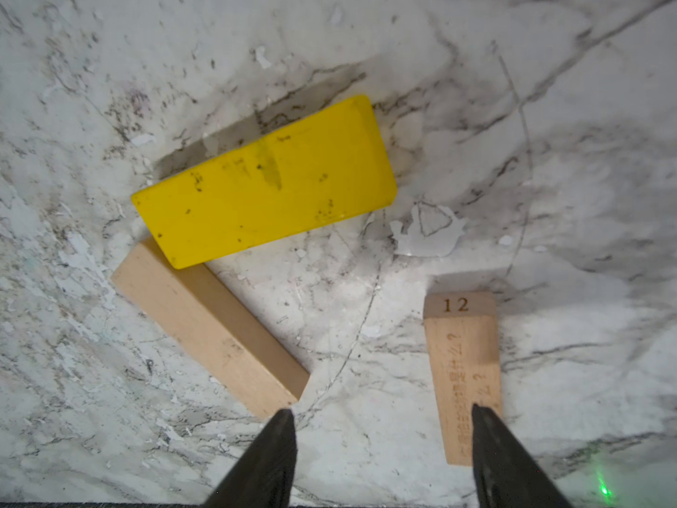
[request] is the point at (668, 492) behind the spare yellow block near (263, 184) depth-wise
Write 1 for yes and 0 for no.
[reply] 1
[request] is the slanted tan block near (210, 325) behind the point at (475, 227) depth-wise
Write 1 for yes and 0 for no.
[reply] 1
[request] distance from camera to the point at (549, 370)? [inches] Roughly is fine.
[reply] 5 inches
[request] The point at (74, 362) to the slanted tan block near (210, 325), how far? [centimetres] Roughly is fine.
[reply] 13 centimetres
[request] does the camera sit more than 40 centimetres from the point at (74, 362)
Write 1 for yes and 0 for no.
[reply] 0
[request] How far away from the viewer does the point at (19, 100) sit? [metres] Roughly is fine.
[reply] 0.14 metres
